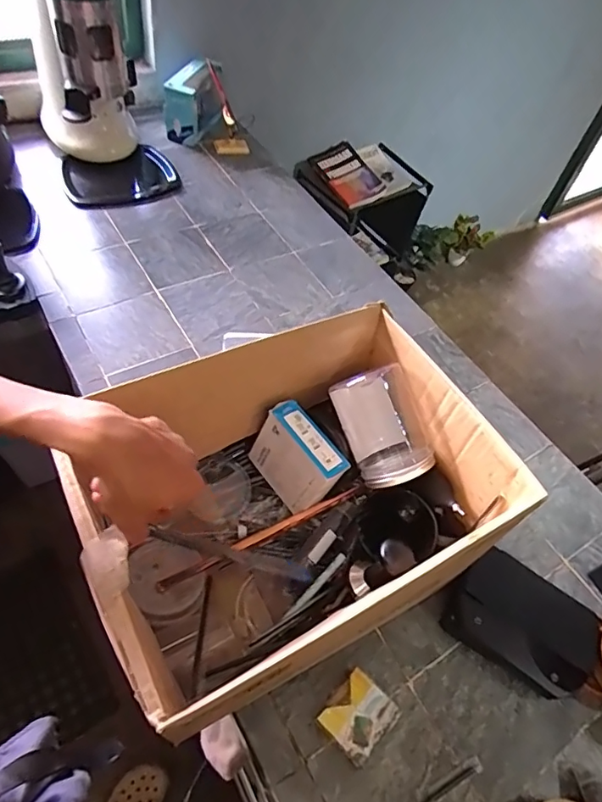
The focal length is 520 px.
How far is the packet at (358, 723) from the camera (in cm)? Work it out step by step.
Endpoints: (380, 688), (337, 743)
Physical size ≈ 7.7 cm
Size in pixels = √((380 - 337)² + (743 - 688)²) = 70 px
Depth = focal length × physical size / size in pixels = 520 × 7.7 / 70 = 57.2 cm
